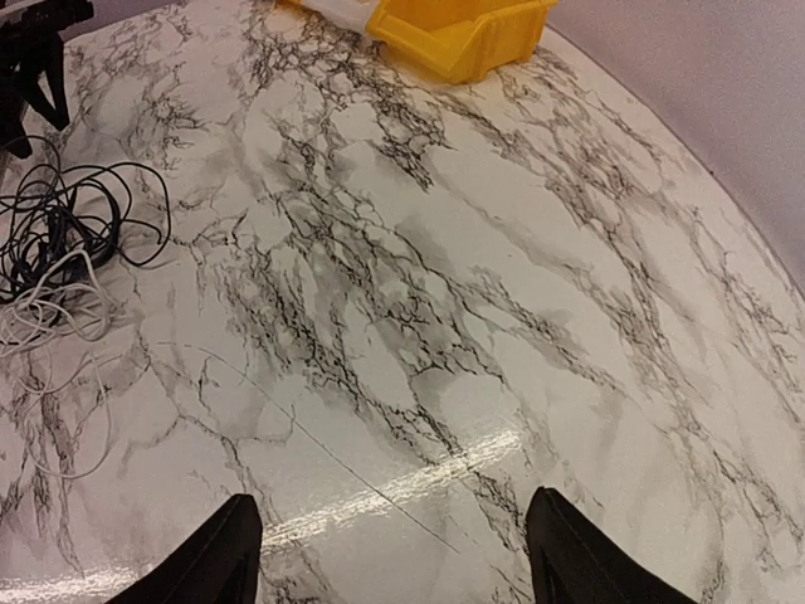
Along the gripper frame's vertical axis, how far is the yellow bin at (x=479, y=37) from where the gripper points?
Up: 15.3 centimetres
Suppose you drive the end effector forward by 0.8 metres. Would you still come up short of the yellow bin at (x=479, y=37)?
No
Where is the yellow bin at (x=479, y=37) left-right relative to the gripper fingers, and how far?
Right: 8.1 centimetres
